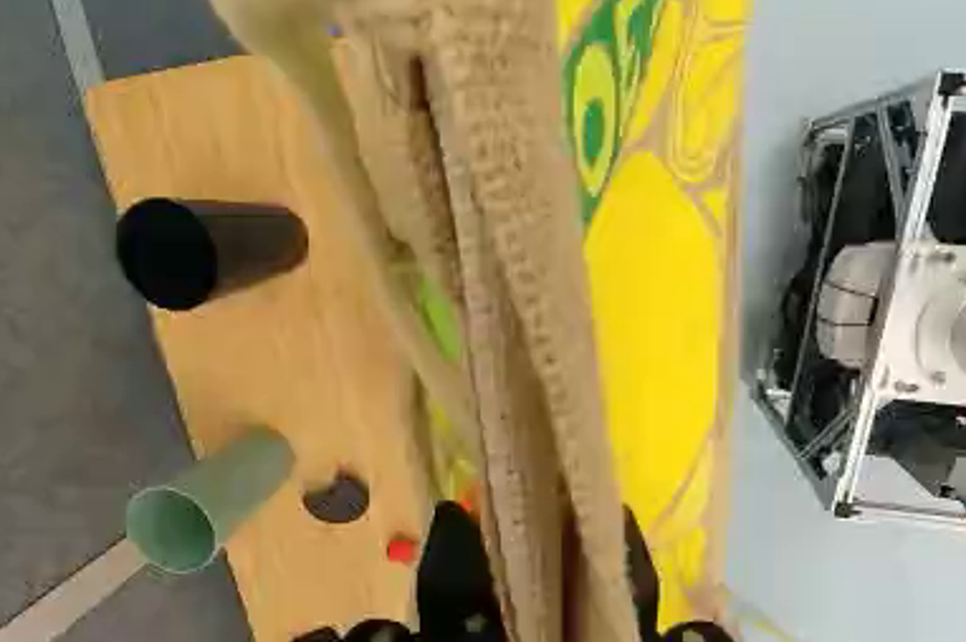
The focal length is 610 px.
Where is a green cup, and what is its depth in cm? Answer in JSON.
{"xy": [183, 521], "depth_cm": 59.3}
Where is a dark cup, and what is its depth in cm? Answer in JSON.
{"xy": [188, 251], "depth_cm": 54.0}
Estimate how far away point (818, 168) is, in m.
1.096
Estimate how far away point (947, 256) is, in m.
0.703
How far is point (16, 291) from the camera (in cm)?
56.9
